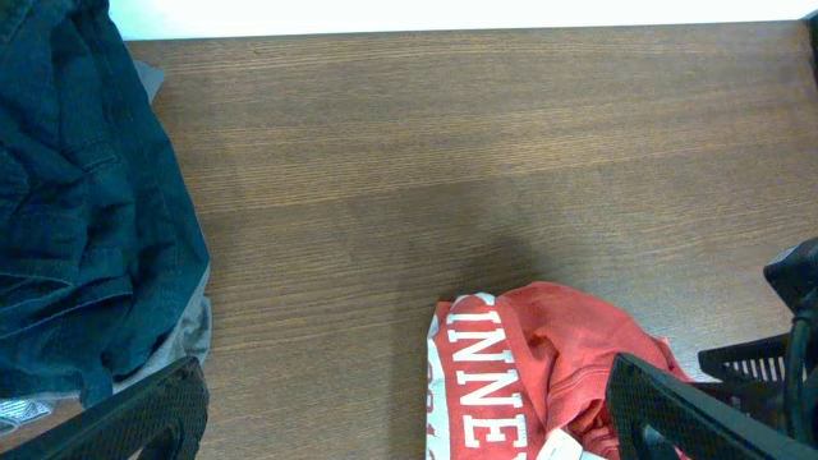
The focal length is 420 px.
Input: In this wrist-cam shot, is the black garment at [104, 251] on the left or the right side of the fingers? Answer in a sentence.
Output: Pretty sure it's left.
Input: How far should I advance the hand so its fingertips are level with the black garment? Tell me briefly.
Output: Close to 13.2 centimeters.
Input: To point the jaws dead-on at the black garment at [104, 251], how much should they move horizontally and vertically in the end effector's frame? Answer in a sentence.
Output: The gripper should go 17.2 centimeters to the left and 4.0 centimeters down.
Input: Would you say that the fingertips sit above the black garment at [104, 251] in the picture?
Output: No.
